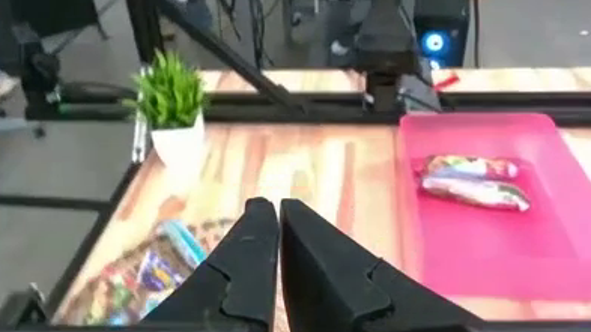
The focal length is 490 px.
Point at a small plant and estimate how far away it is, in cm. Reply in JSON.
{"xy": [170, 104], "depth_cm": 66.7}
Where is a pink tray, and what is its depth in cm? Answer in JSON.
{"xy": [498, 269], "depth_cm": 46.3}
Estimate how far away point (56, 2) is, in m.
3.217
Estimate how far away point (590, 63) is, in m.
2.453
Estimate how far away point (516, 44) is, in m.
2.710
